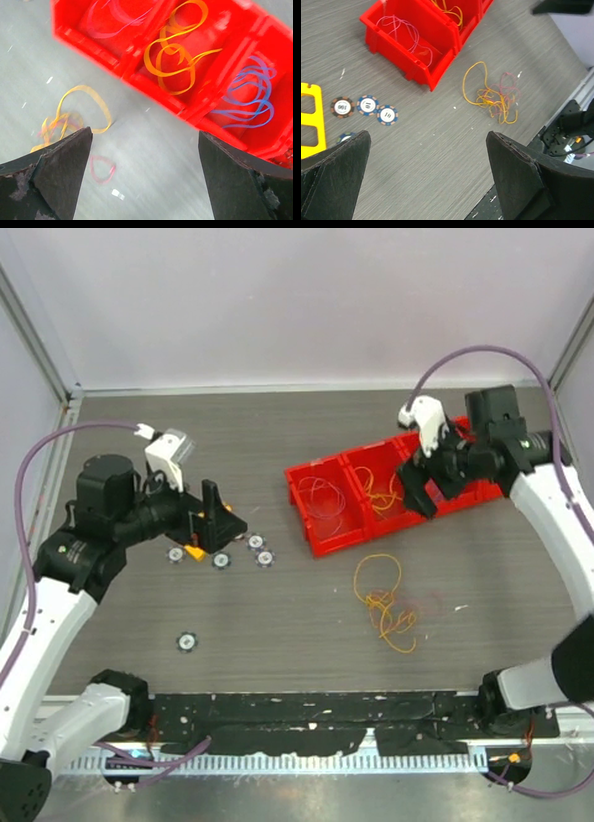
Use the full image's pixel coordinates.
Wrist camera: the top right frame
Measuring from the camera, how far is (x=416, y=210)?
36.7 centimetres

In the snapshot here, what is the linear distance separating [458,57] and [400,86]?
168mm

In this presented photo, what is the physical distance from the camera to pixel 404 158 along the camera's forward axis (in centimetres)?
37.9

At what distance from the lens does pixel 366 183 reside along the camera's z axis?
34.0 cm

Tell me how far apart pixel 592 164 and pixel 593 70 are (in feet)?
1.09

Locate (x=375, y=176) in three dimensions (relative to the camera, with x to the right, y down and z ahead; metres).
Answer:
(-0.131, 0.121, 0.349)

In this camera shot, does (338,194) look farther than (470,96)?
No

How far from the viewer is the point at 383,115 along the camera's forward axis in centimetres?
37.8

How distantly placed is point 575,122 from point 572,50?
306mm

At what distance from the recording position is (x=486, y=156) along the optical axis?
45.8 centimetres

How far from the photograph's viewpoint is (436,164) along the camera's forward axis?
1.327 ft

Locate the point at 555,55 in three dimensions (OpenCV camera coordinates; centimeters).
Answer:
(34.5, -17.6, 65.4)

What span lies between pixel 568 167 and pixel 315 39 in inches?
17.13

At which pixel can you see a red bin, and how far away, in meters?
(397, 55), 0.369 meters

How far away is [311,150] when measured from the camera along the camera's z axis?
11.93 inches

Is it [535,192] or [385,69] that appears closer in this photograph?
[535,192]

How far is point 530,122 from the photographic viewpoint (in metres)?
0.54

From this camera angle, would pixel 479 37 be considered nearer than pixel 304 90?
No
